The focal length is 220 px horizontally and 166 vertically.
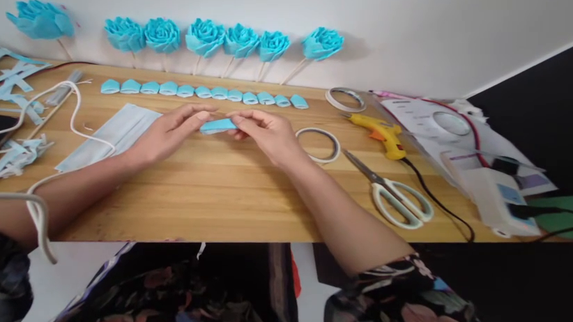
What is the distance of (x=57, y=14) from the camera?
0.18 m

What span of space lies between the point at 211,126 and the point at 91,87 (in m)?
0.25

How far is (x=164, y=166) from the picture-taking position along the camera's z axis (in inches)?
11.52

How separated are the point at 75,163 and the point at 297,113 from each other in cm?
40.3

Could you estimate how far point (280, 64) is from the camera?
1.415ft

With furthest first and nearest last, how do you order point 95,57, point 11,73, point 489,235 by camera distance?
1. point 489,235
2. point 95,57
3. point 11,73

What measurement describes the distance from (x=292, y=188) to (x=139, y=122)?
0.28 metres

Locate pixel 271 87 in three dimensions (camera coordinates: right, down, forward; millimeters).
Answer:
(-27, -212, 470)

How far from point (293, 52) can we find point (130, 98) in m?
0.34

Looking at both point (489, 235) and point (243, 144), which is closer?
point (243, 144)

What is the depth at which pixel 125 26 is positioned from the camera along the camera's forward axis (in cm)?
23.4

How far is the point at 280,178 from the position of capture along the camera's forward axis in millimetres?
364

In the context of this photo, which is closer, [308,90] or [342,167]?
[342,167]

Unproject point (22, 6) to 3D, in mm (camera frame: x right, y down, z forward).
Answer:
(-343, -269, 157)

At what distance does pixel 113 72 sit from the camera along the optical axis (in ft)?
1.02

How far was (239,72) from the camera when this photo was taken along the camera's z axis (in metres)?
0.43

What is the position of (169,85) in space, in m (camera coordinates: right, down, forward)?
(-0.214, -0.185, 0.350)

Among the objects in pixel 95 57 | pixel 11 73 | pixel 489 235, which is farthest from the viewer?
pixel 489 235

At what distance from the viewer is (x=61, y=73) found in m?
0.26

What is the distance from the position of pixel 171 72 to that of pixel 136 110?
155mm

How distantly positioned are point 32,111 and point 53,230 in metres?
0.23

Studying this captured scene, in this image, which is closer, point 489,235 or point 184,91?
point 184,91

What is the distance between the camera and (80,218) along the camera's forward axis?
223 mm
